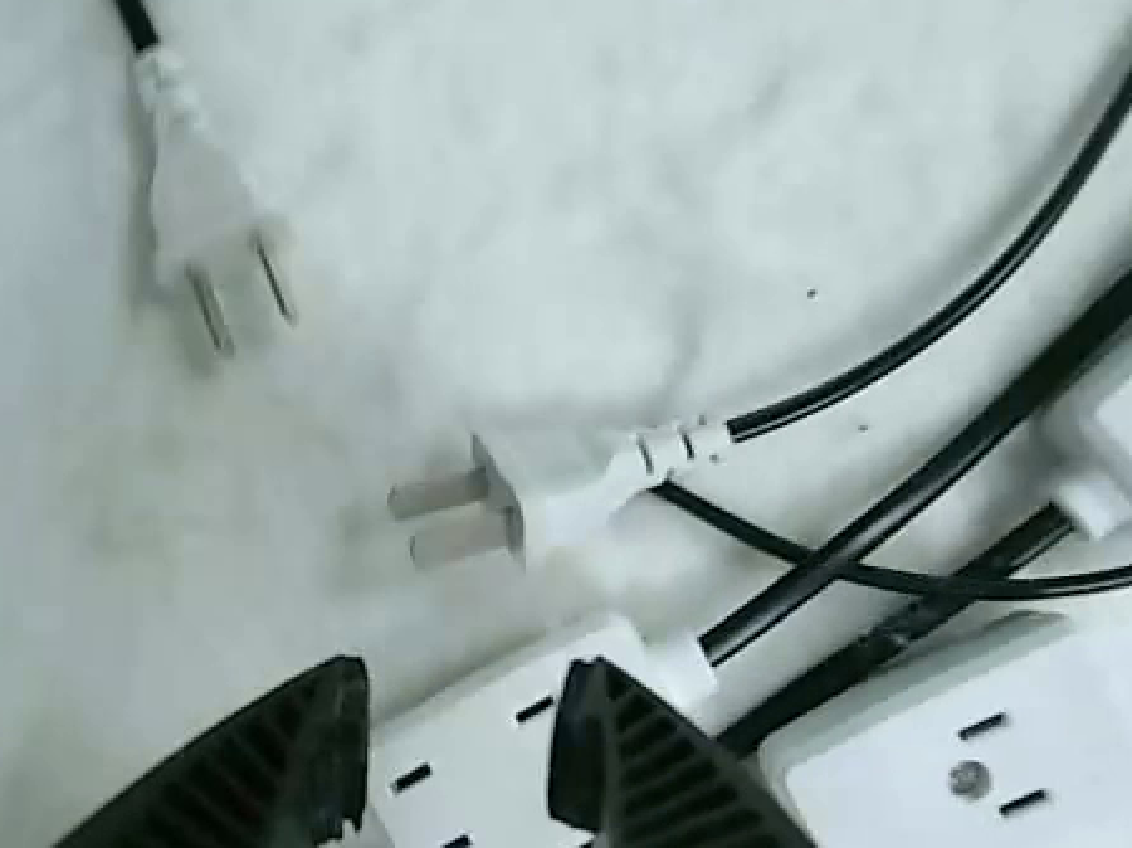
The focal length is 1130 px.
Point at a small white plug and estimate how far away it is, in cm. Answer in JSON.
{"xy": [544, 489], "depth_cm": 18.2}
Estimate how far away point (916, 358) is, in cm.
18.4
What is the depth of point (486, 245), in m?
0.193
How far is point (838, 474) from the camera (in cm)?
18.5
